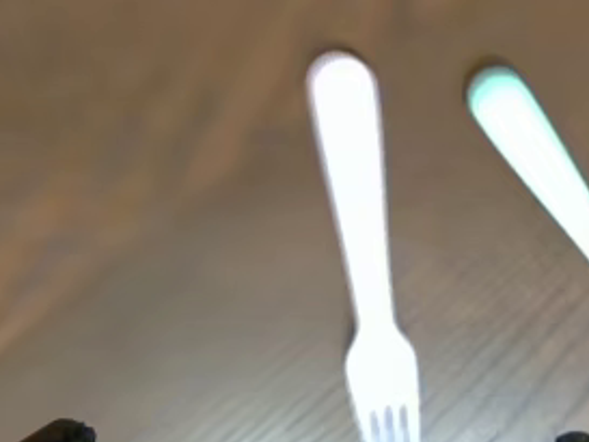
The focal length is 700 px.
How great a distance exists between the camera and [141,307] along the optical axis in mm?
279

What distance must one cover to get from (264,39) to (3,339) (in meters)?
0.157

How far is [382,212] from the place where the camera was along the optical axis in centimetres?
27.2

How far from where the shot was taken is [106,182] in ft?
0.899

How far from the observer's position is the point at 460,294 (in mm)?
275

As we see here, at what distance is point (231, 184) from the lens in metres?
0.273

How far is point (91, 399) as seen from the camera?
0.931 ft

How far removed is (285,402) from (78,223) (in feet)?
0.355

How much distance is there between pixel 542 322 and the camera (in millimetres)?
275

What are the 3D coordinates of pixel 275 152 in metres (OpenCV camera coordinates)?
(-0.007, -0.027, 0.271)

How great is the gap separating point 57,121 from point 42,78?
0.017 metres

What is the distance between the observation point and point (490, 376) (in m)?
0.278

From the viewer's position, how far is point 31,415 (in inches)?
11.23

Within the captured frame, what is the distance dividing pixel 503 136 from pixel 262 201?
9.6 centimetres

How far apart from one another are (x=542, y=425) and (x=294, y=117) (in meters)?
0.159

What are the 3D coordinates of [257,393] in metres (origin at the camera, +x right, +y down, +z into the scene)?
(-0.015, 0.069, 0.282)

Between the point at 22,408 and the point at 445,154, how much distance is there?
0.646 ft

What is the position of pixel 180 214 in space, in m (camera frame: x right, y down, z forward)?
(-0.044, -0.002, 0.275)
